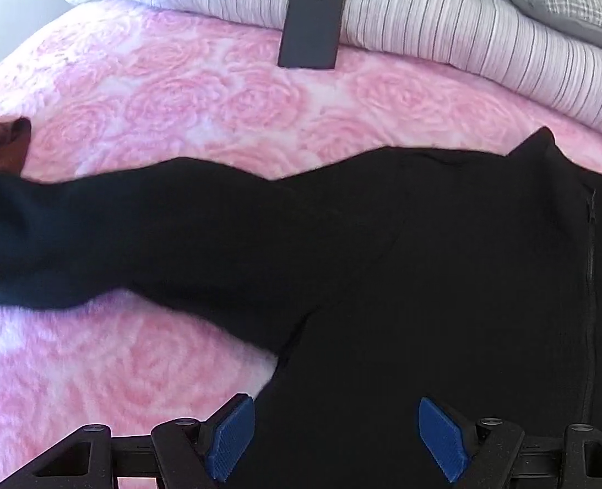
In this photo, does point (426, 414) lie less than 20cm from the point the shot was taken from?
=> yes
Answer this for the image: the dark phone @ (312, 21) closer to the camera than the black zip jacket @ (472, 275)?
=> no
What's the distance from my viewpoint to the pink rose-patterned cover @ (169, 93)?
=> around 46.7cm
